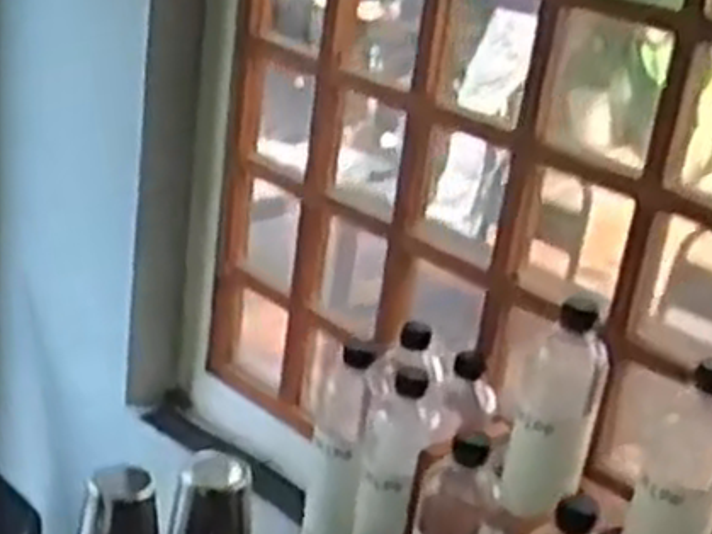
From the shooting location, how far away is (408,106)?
4.235ft

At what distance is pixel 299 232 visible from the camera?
1.452 m

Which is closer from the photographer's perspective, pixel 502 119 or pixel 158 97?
pixel 502 119

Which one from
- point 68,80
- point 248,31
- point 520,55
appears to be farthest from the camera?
point 68,80

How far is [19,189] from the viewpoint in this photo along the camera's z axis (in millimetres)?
1721

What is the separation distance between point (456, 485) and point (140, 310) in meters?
0.637

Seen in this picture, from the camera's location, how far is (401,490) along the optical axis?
1.150 metres

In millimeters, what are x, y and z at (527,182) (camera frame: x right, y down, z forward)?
(158, -77, 1197)

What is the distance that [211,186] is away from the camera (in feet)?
5.067

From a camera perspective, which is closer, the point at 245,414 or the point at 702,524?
the point at 702,524

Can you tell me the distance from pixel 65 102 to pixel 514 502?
0.833m

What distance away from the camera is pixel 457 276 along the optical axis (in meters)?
1.266

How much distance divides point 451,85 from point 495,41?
73 mm

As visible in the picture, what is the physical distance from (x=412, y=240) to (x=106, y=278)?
490mm

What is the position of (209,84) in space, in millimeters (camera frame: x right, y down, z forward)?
(-175, -216, 1509)

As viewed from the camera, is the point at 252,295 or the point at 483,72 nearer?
the point at 483,72

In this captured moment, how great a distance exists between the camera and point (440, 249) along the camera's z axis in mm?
1276

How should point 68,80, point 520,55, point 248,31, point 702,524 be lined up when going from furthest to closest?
point 68,80 → point 248,31 → point 520,55 → point 702,524

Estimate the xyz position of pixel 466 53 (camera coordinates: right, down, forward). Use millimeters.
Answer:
(103, -201, 1229)

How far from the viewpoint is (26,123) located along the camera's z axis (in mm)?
1688

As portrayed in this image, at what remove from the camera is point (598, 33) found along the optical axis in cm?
110.6

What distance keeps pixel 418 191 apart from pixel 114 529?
466 millimetres

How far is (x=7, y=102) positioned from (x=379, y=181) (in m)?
0.636
